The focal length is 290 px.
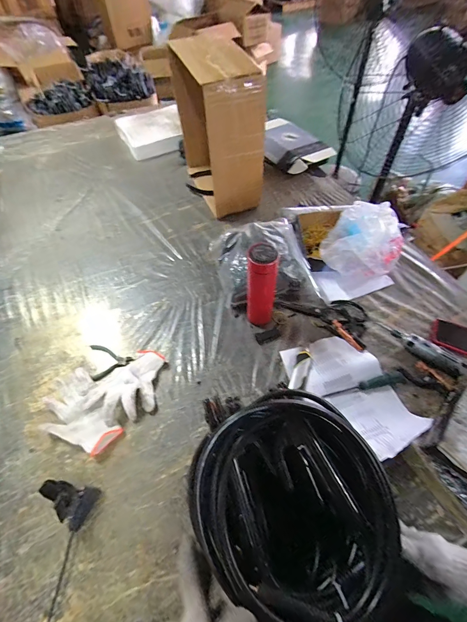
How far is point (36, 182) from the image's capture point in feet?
3.775

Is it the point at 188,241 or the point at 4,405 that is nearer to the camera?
the point at 4,405

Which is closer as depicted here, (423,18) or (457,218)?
(423,18)

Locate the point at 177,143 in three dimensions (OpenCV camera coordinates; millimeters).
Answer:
(-234, -694, 1214)

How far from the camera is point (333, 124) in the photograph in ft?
6.938

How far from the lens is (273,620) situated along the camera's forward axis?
0.289m

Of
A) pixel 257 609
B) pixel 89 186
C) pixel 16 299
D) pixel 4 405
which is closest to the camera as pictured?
pixel 257 609

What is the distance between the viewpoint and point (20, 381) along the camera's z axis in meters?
0.702

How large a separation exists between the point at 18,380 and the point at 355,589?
0.768 meters

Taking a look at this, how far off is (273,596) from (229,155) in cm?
91.5

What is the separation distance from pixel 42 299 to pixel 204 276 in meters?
0.469

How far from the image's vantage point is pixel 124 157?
124.0cm

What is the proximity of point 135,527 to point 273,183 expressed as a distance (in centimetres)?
112.6

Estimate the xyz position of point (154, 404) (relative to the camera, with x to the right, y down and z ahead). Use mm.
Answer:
(-175, 207, 648)

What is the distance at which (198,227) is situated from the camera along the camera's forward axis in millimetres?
986

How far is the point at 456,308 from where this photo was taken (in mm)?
798

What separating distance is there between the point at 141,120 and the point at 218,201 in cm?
69.6

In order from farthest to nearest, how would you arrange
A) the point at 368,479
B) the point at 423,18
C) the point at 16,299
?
the point at 423,18
the point at 16,299
the point at 368,479

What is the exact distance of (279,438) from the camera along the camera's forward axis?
1.198ft

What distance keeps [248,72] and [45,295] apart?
79.6cm

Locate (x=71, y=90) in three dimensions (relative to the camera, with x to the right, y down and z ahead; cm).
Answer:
(-104.9, -143.4, 190.2)

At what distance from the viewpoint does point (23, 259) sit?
36.37 inches

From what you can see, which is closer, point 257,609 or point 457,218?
point 257,609
